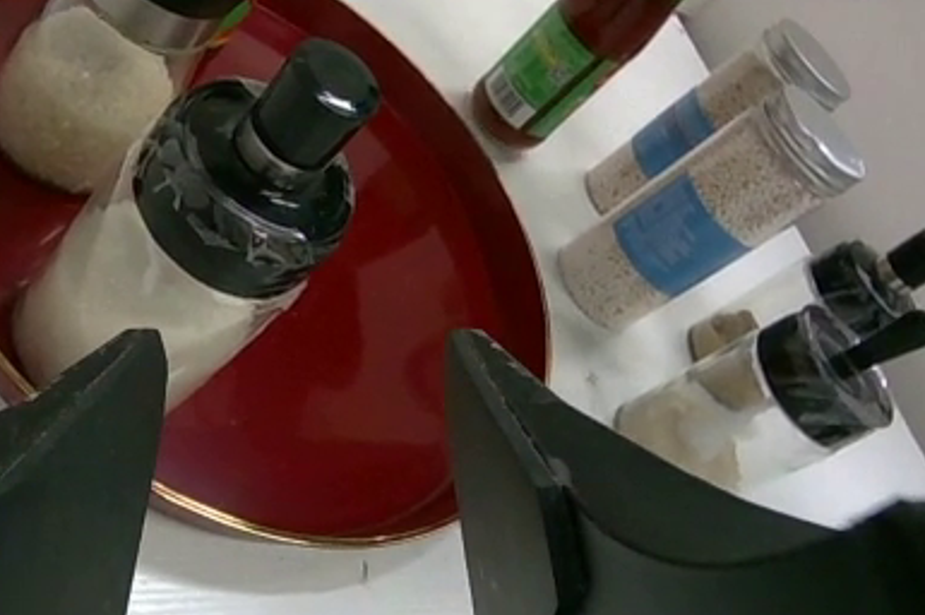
From the viewpoint of this photo, the small jar at pixel (x=789, y=58) is 50.1 cm away.
To be in line with the sauce bottle at pixel (x=613, y=10), the fingertips should slide 15.0 cm right.
Measured sideways from the fingers, the position of the small jar at pixel (x=789, y=58) is 25.2 cm right.
Measured from the fingertips, the red tray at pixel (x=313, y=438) is 20.7 cm away.
